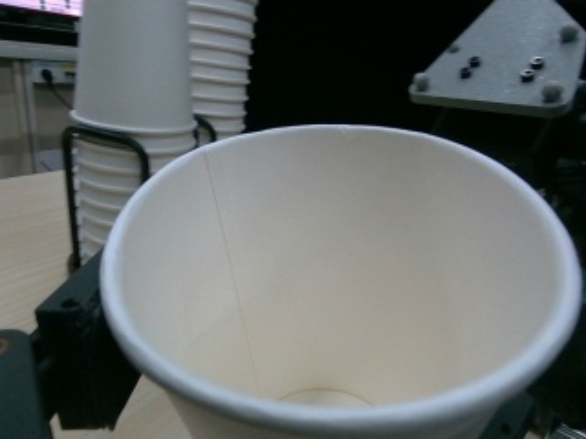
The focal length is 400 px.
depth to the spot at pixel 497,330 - 8.0 cm
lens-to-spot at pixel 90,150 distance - 27.0 cm
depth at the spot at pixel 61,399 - 6.8 cm
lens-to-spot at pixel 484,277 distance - 8.8 cm
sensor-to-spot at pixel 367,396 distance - 15.5 cm
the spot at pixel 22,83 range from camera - 140.4 cm
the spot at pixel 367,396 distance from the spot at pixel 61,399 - 11.7 cm
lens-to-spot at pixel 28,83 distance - 141.6 cm
